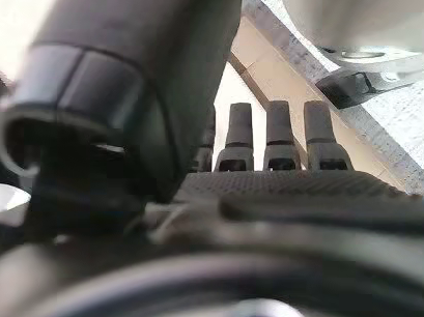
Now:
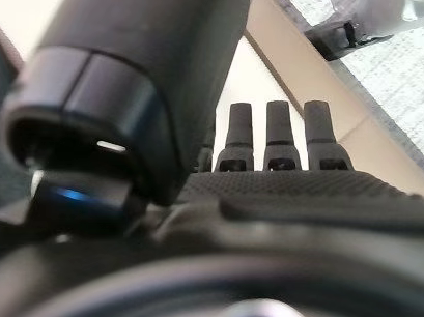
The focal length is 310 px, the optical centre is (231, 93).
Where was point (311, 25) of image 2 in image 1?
[329, 71]
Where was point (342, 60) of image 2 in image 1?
[363, 106]
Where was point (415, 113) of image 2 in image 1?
out of view
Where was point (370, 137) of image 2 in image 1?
hidden
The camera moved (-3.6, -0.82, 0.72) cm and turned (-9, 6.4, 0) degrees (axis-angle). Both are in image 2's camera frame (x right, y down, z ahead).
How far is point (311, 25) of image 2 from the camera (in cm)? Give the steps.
Match in image 1: (329, 71)
Lens distortion: small
With the camera's turn undone = (329, 71) rotated by (9, -6.4, 0) degrees = (294, 22)
Shift in x = 294 - 311 = -17 px
Pixels from centre = 294 - 231 = 63 px
Depth = (focal length * move right - pixels from centre * move ahead) / shift = (310 * (-3.6) - 63 * 0.72) / (-17) = (-1116 - 45.36) / (-17) = -1161.36 / (-17) = 68.3 cm
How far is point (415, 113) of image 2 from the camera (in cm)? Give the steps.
Match in image 1: out of view, so can't triangulate
Depth by eye ≈ 65.5 cm
